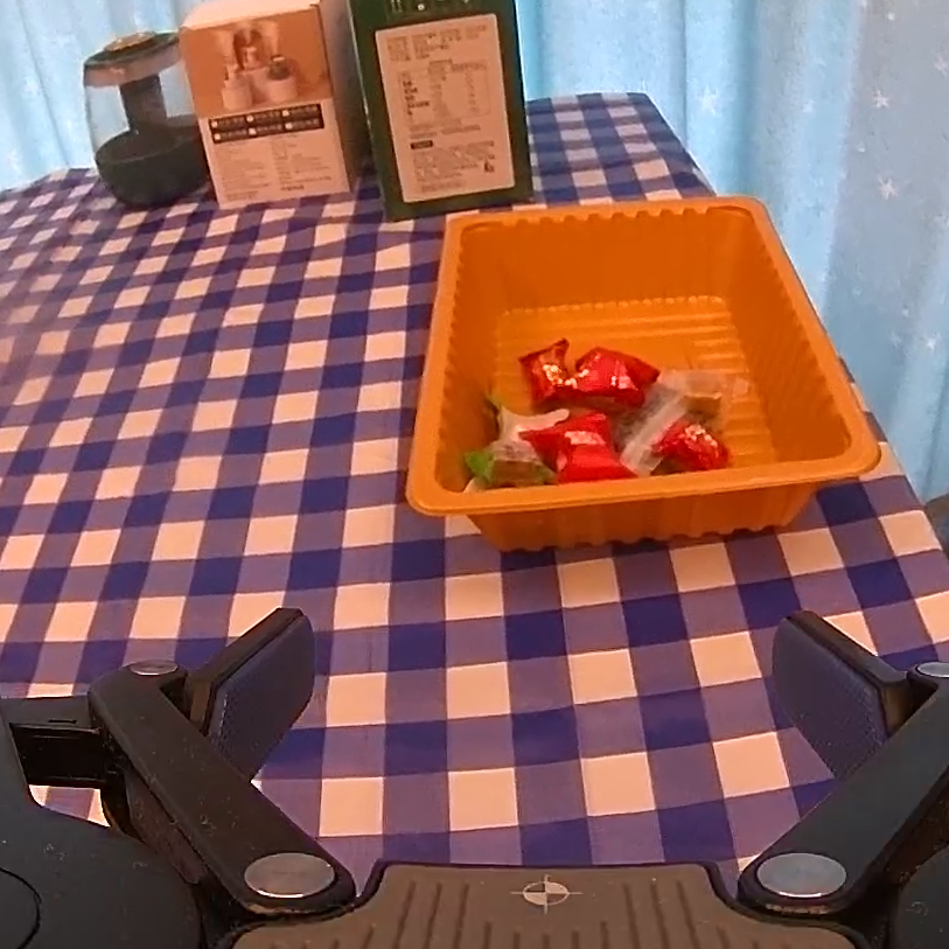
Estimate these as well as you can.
Q: Which direction, right or left, would a robot push the green box at [432, 4] to get it to the orange plastic tray at [678, 284]?
A: Right
Q: Robot gripper fingers open to 40 centimeters: is the orange plastic tray at [678, 284] narrow enough to fit between them? Return a boolean.
A: True
Q: In the image, should the orange plastic tray at [678, 284] move up or down to reach the green box at [432, 4]?
A: Up
